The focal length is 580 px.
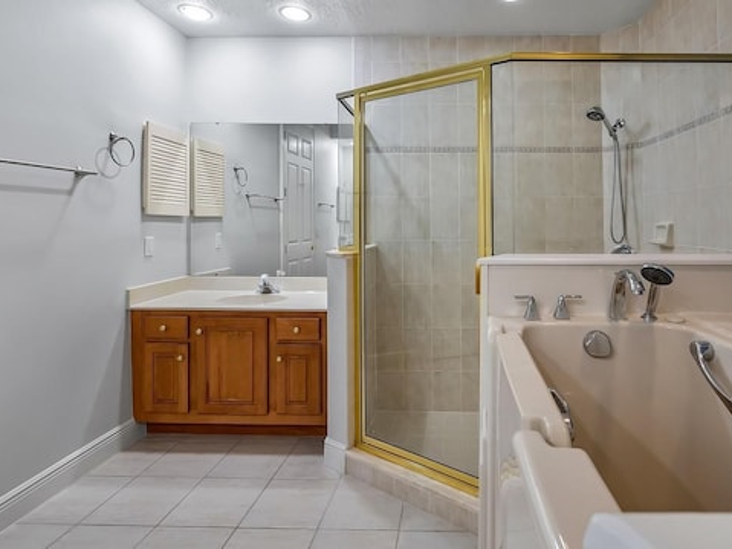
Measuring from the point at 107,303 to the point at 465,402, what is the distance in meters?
1.82

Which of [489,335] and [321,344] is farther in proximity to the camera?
[321,344]

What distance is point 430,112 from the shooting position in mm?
2715

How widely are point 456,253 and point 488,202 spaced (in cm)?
36

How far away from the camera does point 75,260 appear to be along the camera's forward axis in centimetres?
258

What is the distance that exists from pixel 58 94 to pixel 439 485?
91.4 inches

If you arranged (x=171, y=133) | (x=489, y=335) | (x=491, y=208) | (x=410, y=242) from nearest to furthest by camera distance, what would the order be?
(x=489, y=335)
(x=491, y=208)
(x=410, y=242)
(x=171, y=133)

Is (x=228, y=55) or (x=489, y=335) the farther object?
(x=228, y=55)

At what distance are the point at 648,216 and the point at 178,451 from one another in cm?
257

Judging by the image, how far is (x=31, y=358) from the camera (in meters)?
2.28

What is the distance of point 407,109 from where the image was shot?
2780 mm

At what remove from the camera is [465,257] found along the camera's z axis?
8.67 ft

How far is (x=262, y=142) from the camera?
3.70 meters

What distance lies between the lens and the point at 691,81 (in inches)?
93.6

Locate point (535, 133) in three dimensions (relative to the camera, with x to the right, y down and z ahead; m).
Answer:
(0.74, -0.61, 2.61)

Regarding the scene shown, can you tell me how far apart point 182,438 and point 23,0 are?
2287mm

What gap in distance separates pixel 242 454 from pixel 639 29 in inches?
127

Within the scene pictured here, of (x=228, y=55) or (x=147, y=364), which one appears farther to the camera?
(x=228, y=55)

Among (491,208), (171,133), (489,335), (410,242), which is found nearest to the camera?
(489,335)

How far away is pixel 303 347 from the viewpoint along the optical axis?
309 centimetres

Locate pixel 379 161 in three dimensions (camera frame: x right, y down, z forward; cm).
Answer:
(6, -56, 288)

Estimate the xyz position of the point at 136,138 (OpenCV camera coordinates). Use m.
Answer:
(-1.28, -0.76, 3.17)

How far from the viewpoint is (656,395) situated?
1684 mm
